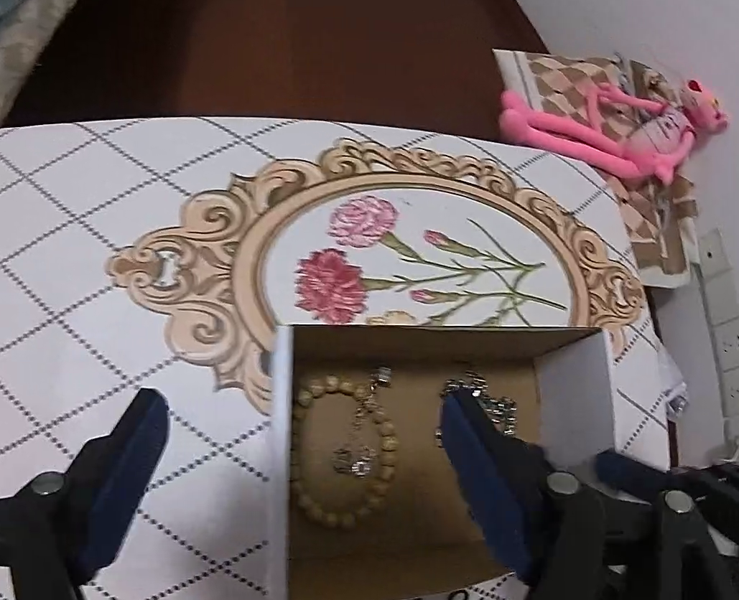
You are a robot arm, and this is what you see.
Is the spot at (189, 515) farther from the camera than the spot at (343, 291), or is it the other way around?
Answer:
spot at (343, 291)
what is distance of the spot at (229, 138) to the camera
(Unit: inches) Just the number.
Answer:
11.1
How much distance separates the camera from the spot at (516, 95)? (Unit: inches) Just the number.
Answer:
27.1
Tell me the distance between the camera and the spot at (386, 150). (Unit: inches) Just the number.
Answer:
12.2
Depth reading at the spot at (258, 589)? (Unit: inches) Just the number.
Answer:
7.8
